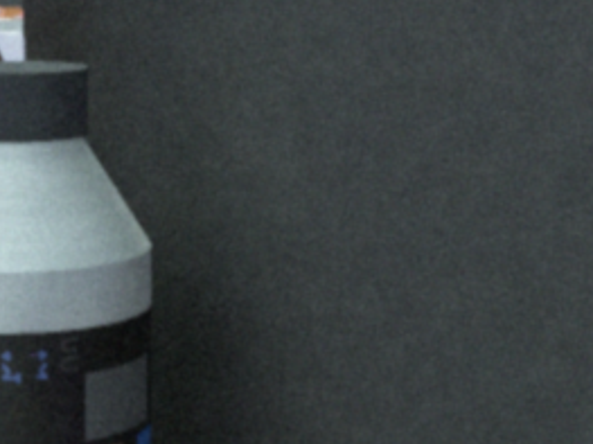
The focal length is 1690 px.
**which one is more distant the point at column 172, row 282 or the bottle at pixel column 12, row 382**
the point at column 172, row 282

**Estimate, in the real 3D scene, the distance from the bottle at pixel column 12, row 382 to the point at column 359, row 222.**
7.1 centimeters

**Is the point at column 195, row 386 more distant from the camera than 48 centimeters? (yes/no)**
no

